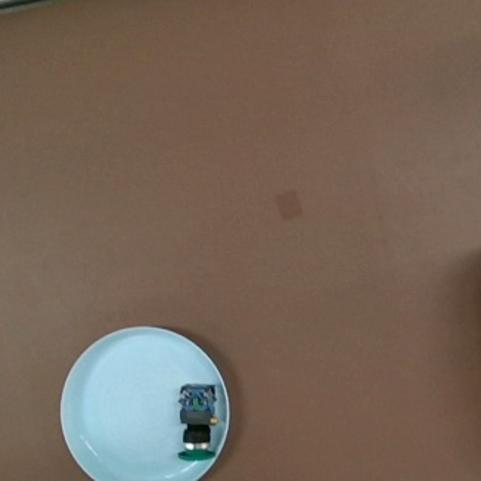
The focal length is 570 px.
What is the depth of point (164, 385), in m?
0.63
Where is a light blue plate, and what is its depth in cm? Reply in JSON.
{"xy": [121, 428], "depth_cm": 63.6}
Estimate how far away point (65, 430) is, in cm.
62.2
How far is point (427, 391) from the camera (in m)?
0.63
